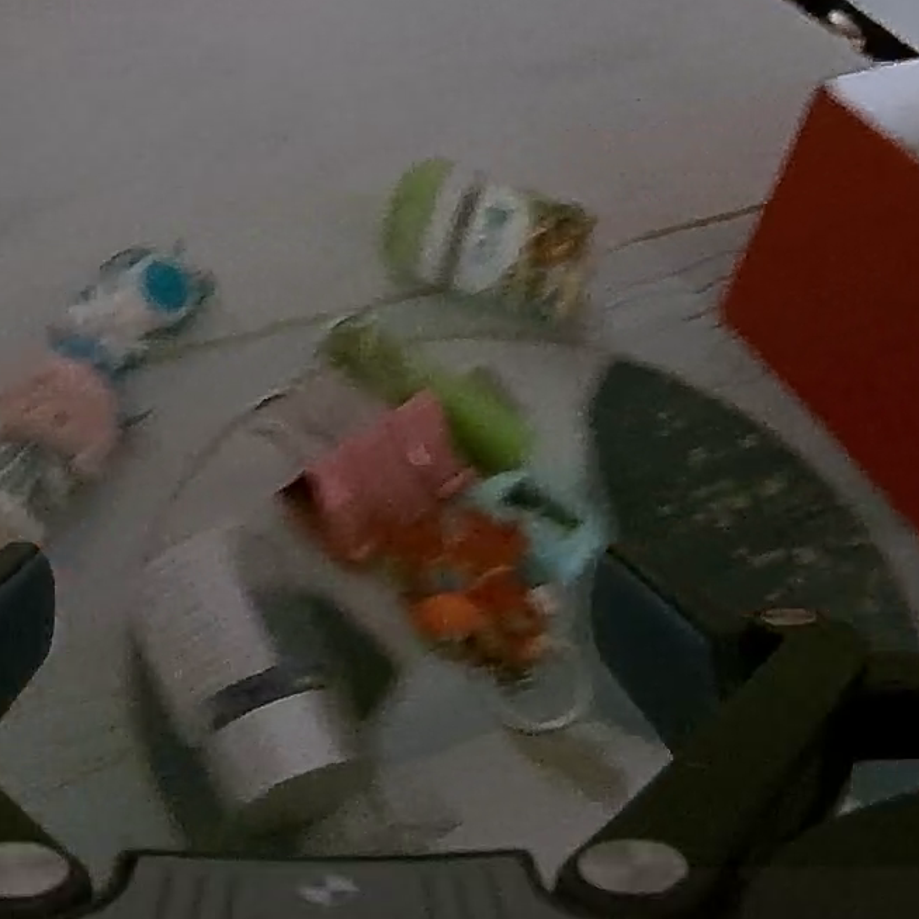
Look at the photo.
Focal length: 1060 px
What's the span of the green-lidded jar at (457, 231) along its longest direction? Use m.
0.069 metres.
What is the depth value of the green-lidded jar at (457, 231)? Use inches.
13.7 inches.
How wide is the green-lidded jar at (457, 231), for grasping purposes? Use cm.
3.9 centimetres.
